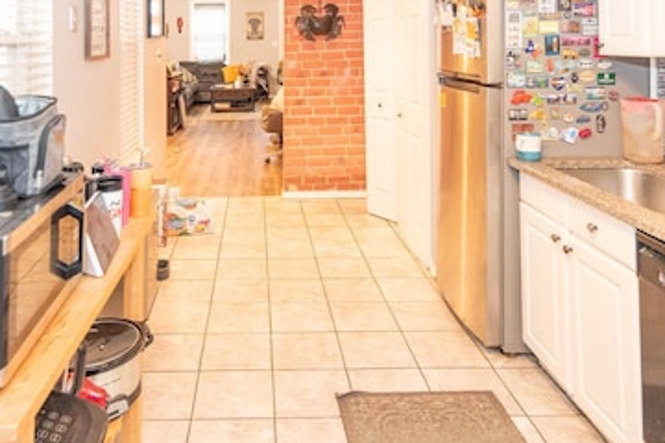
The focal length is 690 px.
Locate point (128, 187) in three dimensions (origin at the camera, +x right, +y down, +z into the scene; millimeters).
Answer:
(-727, -124, 2478)

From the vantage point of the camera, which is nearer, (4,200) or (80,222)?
(4,200)

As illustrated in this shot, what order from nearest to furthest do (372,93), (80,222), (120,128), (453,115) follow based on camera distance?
(80,222), (453,115), (120,128), (372,93)

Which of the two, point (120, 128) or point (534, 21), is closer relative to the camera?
point (534, 21)

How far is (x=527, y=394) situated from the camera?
9.14 feet

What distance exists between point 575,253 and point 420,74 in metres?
2.28

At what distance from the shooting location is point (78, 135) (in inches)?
131

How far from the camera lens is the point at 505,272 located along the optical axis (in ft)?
10.1

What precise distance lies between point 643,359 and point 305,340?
168cm

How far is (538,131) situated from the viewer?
117 inches

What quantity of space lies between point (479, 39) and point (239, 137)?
7.70m

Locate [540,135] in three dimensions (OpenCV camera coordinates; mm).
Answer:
(897, -372, 2962)

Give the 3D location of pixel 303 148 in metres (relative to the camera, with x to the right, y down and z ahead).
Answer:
(-0.26, -0.66, 6.18)

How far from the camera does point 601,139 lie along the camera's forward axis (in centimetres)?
299

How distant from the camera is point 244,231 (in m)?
5.23

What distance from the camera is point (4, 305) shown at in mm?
1248

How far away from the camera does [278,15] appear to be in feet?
48.5

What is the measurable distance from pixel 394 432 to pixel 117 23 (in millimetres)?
2873

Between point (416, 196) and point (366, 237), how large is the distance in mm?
620

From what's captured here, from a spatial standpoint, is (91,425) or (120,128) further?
(120,128)

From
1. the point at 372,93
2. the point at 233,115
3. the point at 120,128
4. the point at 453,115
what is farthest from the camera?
the point at 233,115

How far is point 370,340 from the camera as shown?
3.32 m

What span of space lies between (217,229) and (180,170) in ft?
8.80
